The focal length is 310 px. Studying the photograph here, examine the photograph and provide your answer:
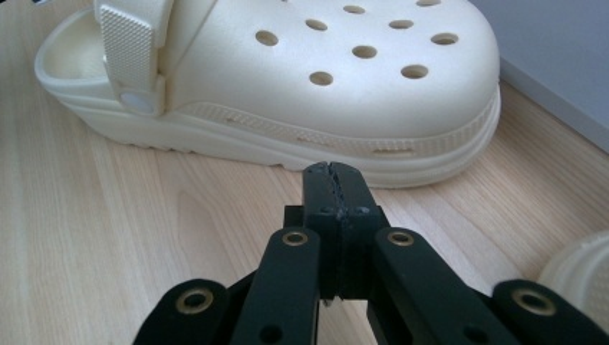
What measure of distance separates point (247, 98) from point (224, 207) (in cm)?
6.9

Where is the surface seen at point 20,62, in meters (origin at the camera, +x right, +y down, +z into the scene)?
(-0.251, -0.099, 0.276)

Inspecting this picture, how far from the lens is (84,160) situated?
0.215 metres

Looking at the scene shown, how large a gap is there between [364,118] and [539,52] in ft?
0.415

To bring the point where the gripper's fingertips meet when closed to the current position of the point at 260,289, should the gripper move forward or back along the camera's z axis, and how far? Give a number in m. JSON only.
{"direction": "back", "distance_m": 0.054}

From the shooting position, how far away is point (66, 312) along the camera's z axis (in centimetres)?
17.1

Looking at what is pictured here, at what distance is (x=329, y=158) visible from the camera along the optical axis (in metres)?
0.157

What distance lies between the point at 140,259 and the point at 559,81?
0.251 m

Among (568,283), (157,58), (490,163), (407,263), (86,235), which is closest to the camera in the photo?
(407,263)

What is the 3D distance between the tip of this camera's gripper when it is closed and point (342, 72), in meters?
0.054

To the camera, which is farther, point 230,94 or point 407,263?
point 230,94

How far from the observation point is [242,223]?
0.175 metres

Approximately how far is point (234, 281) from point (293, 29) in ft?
0.418

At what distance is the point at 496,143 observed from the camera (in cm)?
16.9

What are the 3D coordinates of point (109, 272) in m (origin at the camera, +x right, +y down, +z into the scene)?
(-0.110, 0.057, 0.177)

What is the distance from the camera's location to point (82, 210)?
0.198 meters

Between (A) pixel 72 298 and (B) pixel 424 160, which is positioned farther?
(A) pixel 72 298

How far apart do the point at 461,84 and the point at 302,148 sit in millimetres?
76

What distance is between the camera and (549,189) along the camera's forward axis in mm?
154

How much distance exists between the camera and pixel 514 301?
0.185 feet

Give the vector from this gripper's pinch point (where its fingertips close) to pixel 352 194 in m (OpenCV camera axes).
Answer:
(0.005, -0.002, -0.022)

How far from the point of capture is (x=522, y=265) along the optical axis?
0.468 feet

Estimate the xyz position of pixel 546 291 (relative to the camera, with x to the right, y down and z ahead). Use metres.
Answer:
(0.046, 0.022, 0.059)

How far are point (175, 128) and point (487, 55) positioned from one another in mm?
161

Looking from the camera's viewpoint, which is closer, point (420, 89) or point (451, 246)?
point (420, 89)

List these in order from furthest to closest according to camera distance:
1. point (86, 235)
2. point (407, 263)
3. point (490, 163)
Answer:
point (86, 235)
point (490, 163)
point (407, 263)

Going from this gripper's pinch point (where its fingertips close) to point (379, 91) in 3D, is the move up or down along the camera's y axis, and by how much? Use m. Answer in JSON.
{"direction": "up", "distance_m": 0.042}
